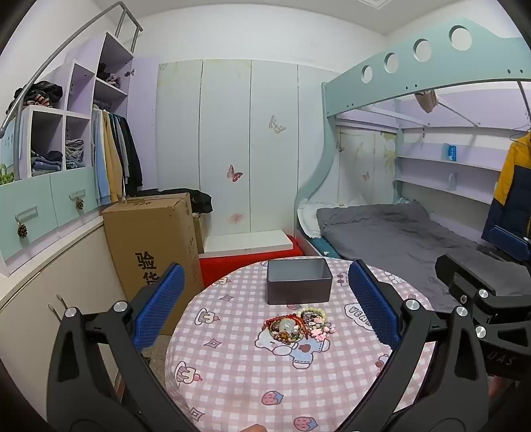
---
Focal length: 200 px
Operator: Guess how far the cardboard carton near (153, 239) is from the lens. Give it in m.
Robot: roughly 0.85 m
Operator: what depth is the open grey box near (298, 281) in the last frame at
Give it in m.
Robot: roughly 0.40 m
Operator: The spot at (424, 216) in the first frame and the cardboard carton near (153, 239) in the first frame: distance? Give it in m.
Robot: roughly 2.02 m
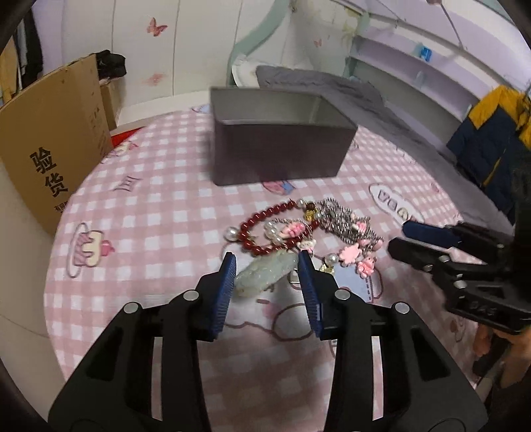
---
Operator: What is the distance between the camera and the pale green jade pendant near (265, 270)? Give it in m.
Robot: roughly 0.12 m
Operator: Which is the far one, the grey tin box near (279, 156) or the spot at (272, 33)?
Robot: the spot at (272, 33)
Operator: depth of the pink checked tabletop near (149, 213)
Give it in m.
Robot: roughly 0.16 m
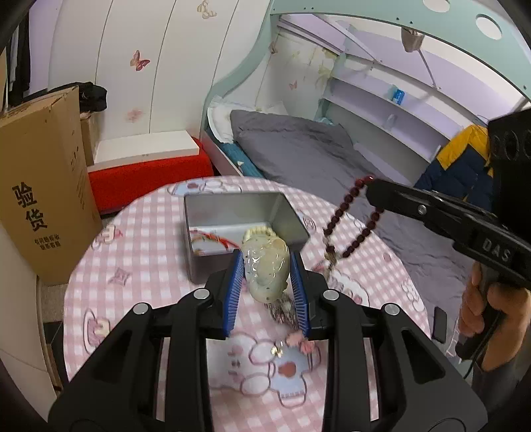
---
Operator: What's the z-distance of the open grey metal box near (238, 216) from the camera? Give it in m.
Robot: roughly 0.30 m
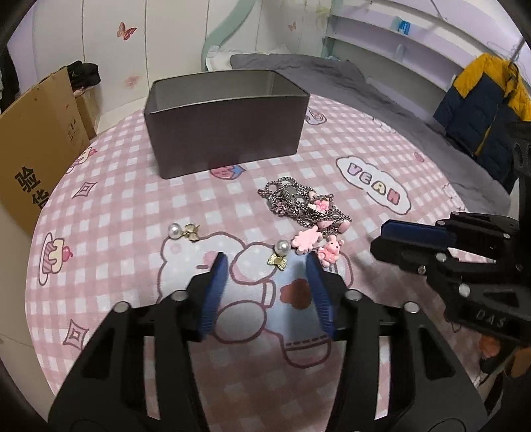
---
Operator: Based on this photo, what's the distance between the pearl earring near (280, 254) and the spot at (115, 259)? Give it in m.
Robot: roughly 0.12 m
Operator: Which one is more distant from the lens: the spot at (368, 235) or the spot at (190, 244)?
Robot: the spot at (368, 235)
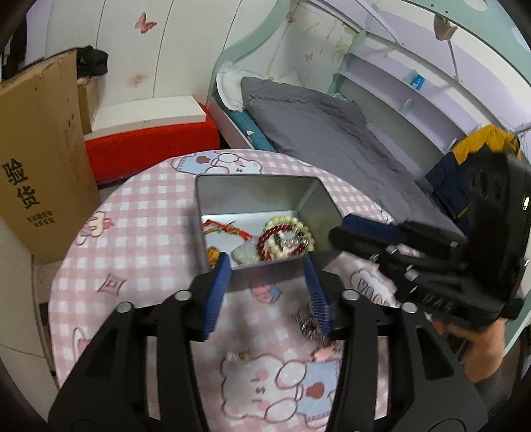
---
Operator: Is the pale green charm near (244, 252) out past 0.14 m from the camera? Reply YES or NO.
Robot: YES
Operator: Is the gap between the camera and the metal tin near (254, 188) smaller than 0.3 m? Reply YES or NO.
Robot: YES
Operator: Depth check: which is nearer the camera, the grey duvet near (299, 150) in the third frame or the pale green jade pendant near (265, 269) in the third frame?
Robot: the pale green jade pendant
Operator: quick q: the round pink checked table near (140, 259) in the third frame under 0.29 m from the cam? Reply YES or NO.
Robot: YES
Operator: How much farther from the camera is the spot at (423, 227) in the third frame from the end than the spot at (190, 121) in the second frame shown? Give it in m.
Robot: 0.61 m
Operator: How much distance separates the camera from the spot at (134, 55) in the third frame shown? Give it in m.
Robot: roughly 0.74 m
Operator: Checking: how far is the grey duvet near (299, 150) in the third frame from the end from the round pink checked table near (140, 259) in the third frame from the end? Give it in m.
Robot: roughly 1.09 m
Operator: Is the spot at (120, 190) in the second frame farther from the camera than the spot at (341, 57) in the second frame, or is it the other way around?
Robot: the spot at (341, 57) in the second frame
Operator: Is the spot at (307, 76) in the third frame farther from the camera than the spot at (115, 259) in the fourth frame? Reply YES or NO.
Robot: YES
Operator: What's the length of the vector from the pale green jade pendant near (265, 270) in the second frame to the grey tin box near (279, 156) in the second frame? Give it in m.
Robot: roughly 0.10 m
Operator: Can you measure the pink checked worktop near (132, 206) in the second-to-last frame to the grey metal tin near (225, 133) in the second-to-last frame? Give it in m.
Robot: roughly 0.10 m
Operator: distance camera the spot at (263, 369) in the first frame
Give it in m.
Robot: roughly 0.25 m
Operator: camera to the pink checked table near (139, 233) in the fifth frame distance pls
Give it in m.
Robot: roughly 0.19 m
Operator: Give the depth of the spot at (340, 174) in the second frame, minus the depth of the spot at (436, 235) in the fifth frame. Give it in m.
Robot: 0.10 m
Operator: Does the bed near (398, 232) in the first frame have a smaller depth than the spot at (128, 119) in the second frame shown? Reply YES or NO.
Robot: NO
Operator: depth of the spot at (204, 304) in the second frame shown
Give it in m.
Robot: roughly 0.07 m
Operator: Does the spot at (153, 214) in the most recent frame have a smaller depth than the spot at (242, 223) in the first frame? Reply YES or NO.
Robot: YES
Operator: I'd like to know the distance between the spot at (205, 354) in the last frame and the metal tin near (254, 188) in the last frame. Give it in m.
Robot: roughly 0.17 m
